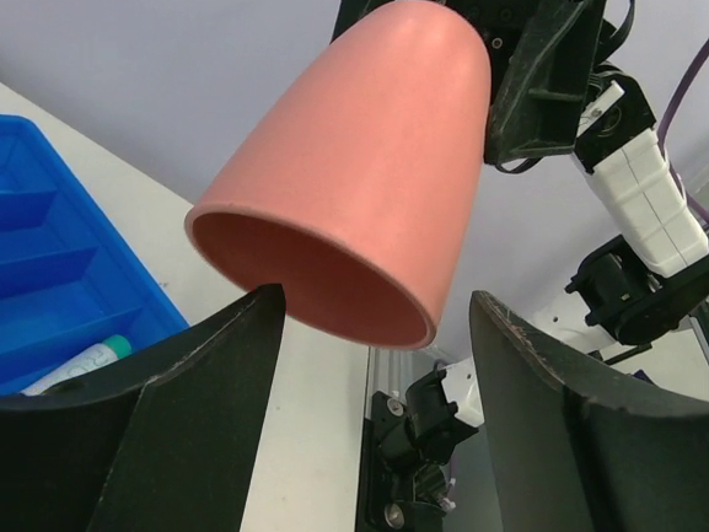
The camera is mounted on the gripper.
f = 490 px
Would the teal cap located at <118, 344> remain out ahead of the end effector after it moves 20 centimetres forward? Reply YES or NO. NO.
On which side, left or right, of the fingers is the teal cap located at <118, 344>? left
